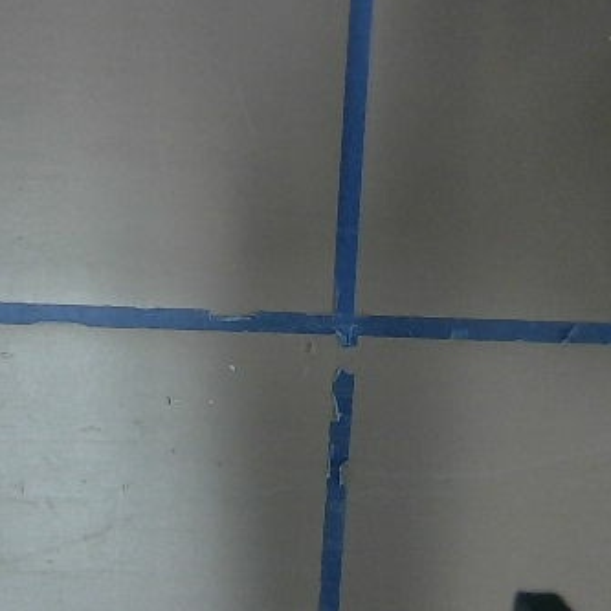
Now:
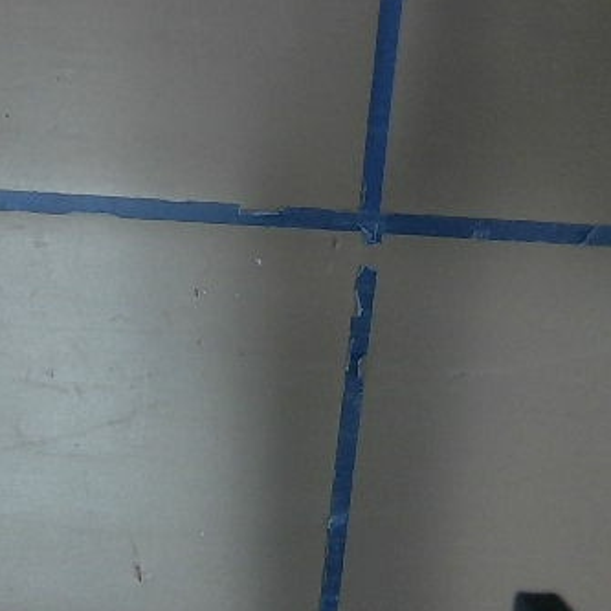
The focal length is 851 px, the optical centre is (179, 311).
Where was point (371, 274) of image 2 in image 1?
[348, 377]
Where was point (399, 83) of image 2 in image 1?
[367, 185]
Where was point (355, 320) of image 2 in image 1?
[334, 425]
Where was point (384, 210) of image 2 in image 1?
[358, 312]
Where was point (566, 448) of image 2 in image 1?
[560, 552]
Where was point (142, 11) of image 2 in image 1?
[104, 121]
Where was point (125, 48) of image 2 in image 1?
[89, 158]
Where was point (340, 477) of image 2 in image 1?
[326, 589]
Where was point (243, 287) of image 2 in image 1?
[216, 394]
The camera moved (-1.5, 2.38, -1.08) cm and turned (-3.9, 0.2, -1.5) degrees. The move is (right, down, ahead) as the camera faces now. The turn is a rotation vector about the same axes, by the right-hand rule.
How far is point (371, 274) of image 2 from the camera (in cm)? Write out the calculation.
Match in image 1: (348, 377)
Lens distortion: small
Corrected for the turn = (348, 377) rotated by (3.9, -0.2, 1.5) degrees = (343, 323)
Parallax in y = 323 − 274 = 49 px
Pixels from centre = 323 − 311 = 12 px
Depth = (focal length × move down − pixels from centre × move ahead) / parallax = (851 × 2.38 − 12 × (-1.08)) / 49 = (2025.38 − (-12.96)) / 49 = 2038.34 / 49 = 41.6 cm
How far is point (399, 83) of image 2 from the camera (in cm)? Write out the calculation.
Match in image 1: (367, 185)
Lens distortion: small
Corrected for the turn = (367, 185) rotated by (3.9, -0.2, 1.5) degrees = (370, 130)
Parallax in y = 130 − 83 = 47 px
Pixels from centre = 130 − 311 = -181 px
Depth = (focal length × move down − pixels from centre × move ahead) / parallax = (851 × 2.38 − (-181) × (-1.08)) / 47 = (2025.38 − 195.48) / 47 = 1829.9 / 47 = 38.9 cm
